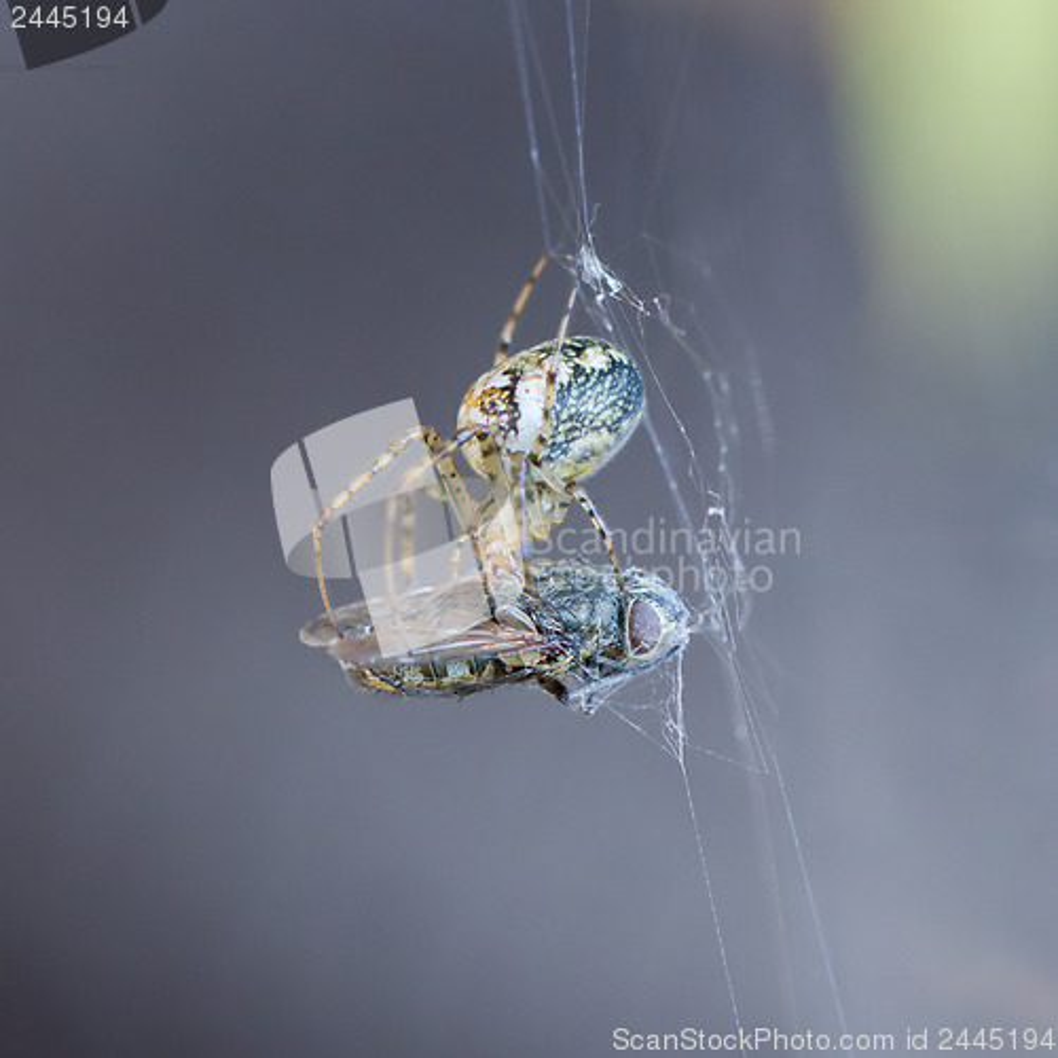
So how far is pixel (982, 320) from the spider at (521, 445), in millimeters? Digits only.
14
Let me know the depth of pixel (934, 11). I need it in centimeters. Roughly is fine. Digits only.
4
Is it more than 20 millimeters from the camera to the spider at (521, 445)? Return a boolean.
True
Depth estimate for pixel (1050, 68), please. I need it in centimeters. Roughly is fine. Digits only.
4
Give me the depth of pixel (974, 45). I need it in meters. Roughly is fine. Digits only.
0.04
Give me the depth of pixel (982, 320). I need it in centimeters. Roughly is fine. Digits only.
4
